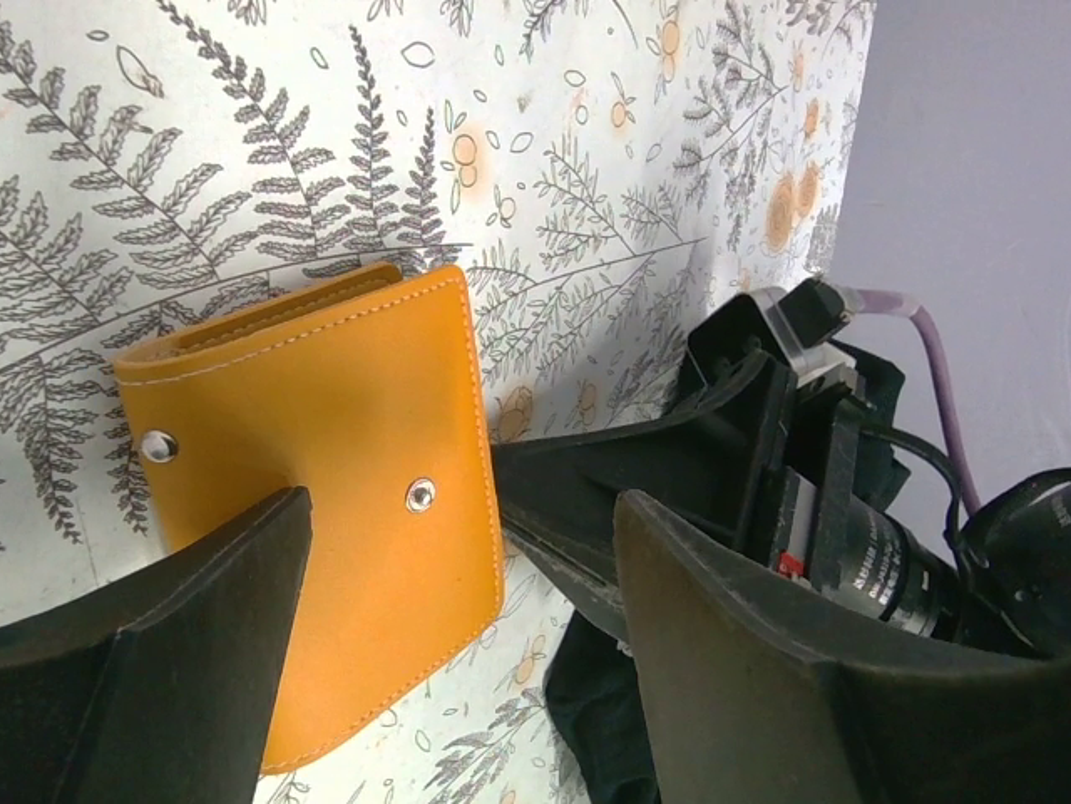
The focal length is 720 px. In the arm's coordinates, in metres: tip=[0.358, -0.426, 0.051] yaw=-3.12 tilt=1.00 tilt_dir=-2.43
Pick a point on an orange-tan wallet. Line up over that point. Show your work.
Orange-tan wallet: at (313, 392)
Where the gripper would land: (400, 477)
Error right in the image ≈ -0.019 m
Error up in the image ≈ 0.022 m
Image right, in the arm's axes = (cos(yaw), sin(yaw)) = (cos(-3.12), sin(-3.12)) = (-1.000, -0.022)
Image up, in the arm's axes = (-sin(yaw), cos(yaw)) = (0.022, -1.000)
Move = error right × image right + error up × image up = -0.019 × (-1.000, -0.022) + 0.022 × (0.022, -1.000) = (0.019, -0.022) m
Goal = tip + move = (0.358, -0.426) + (0.019, -0.022) = (0.377, -0.448) m
Distance to move = √(0.019² + (-0.022)²) = 0.029 m
Lined up already (within 0.02 m)? 0.029 ≥ 0.02, so no
